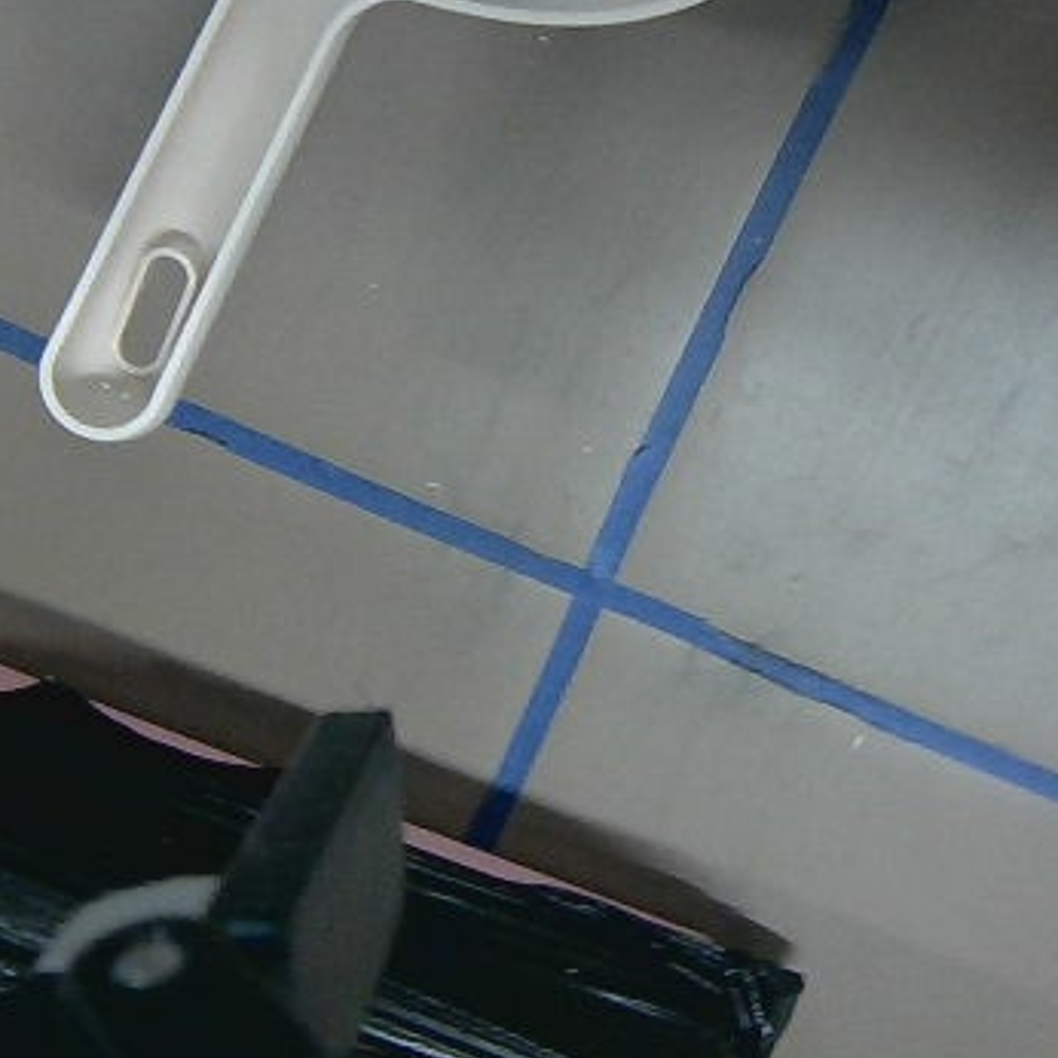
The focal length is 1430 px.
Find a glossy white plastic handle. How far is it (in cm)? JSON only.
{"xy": [172, 243], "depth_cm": 34.3}
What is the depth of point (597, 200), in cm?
42.2
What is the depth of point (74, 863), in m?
0.398
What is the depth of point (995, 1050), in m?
0.510
